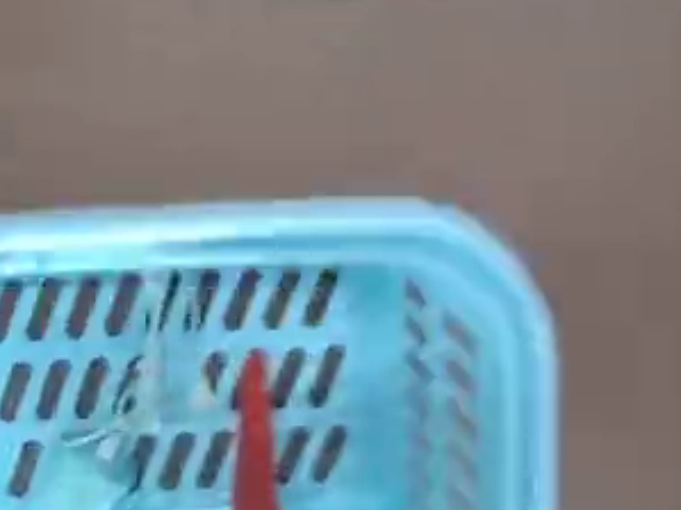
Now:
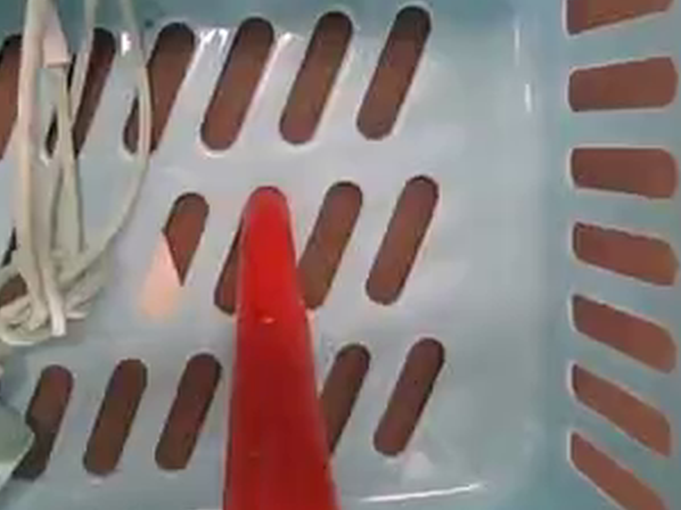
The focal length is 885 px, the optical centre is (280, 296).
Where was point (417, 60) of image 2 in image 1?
[332, 290]
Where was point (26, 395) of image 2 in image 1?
[130, 448]
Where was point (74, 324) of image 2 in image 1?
[158, 419]
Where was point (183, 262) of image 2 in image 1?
[214, 384]
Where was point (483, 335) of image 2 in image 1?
[367, 425]
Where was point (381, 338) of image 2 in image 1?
[314, 423]
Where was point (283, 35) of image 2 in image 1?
[265, 276]
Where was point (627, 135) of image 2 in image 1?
[419, 353]
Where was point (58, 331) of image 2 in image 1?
[155, 431]
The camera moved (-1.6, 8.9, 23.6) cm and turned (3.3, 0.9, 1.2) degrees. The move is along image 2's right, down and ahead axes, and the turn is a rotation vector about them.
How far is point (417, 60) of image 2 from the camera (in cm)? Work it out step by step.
Same point in image 1: (332, 290)
Lens distortion: small
Without the rotation = (332, 290) rotated by (-3.3, -0.9, -1.2) degrees = (319, 340)
Parallax in y = 340 − 60 = 280 px
Pixels from centre = 340 − 296 = 44 px
Depth = (focal length × move down − pixels from centre × move ahead) ÷ parallax = (885 × 8.9 − 44 × 23.6) ÷ 280 = (7876.5 − 1038.4) ÷ 280 = 6838.1 ÷ 280 = 24.4 cm
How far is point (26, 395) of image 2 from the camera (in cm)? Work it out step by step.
Same point in image 1: (130, 448)
Lens distortion: small
Without the rotation = (130, 448) rotated by (-3.3, -0.9, -1.2) degrees = (118, 505)
Parallax in y = 505 − 395 = 110 px
Pixels from centre = 505 − 296 = 209 px
Depth = (focal length × move down − pixels from centre × move ahead) ÷ parallax = (885 × 8.9 − 209 × 23.6) ÷ 110 = (7876.5 − 4932.4) ÷ 110 = 2944.1 ÷ 110 = 26.8 cm
